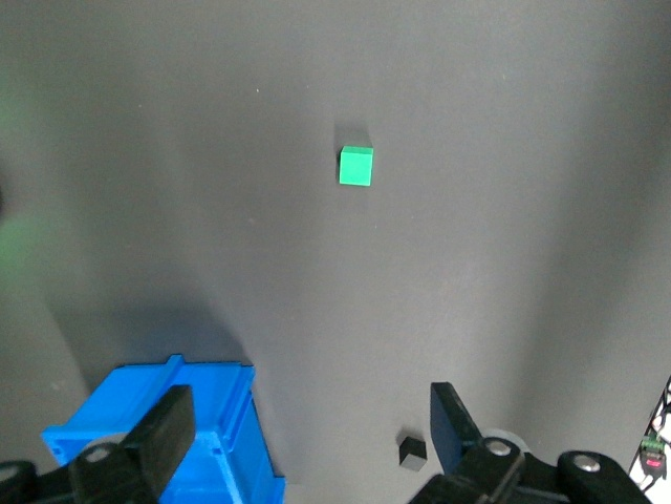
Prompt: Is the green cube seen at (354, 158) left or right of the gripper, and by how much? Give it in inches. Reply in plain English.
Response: 1.1 inches right, more or less.

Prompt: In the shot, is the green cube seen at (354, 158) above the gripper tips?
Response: Yes.

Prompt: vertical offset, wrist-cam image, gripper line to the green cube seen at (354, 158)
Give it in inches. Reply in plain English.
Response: Roughly 5.7 inches up.

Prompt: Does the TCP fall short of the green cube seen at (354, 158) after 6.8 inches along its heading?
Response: Yes.

